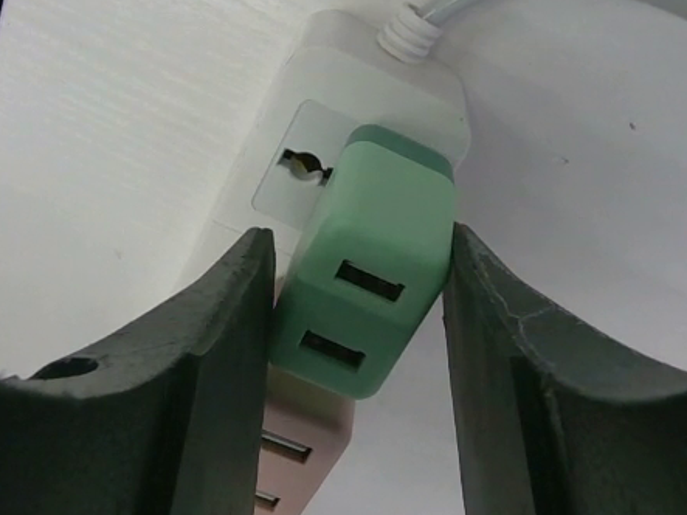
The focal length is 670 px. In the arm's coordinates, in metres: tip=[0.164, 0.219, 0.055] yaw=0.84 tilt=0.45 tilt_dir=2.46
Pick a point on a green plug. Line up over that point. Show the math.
Green plug: at (369, 264)
Where the gripper would land: (357, 237)
Gap right in the picture ≈ 0.004 m
Gap up in the picture ≈ 0.010 m, ignoring height (the point only appears below the landing spot because of the viewpoint)
Picture right, in the arm's axes = (cos(yaw), sin(yaw)) = (cos(0.84), sin(0.84)) = (0.667, 0.745)
Picture up, in the arm's axes = (-sin(yaw), cos(yaw)) = (-0.745, 0.667)
Move = gap right × picture right + gap up × picture up = 0.004 × (0.667, 0.745) + 0.010 × (-0.745, 0.667) = (-0.005, 0.010) m
New position = tip + move = (0.164, 0.219) + (-0.005, 0.010) = (0.159, 0.229) m
Length of the move = √((-0.005)² + 0.010²) = 0.011 m
Lined up to begin with (within 0.02 m)? 0.011 < 0.02, so yes
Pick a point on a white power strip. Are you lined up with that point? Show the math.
White power strip: at (341, 89)
Where the gripper would land: (357, 237)
Gap right in the picture ≈ -0.003 m
Gap up in the picture ≈ 0.028 m
Picture right, in the arm's axes = (cos(yaw), sin(yaw)) = (cos(0.84), sin(0.84)) = (0.667, 0.745)
Picture up, in the arm's axes = (-sin(yaw), cos(yaw)) = (-0.745, 0.667)
Move = gap right × picture right + gap up × picture up = -0.003 × (0.667, 0.745) + 0.028 × (-0.745, 0.667) = (-0.023, 0.016) m
New position = tip + move = (0.164, 0.219) + (-0.023, 0.016) = (0.141, 0.235) m
Length of the move = √((-0.023)² + 0.016²) = 0.028 m
Lined up (within 0.02 m)? 0.028 ≥ 0.02, so no
